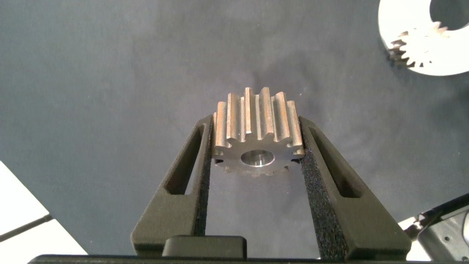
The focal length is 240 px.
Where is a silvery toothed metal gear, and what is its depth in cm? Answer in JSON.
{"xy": [258, 141], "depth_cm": 10.3}
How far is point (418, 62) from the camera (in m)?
0.254
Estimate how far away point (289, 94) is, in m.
0.287
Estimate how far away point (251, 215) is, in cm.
34.2
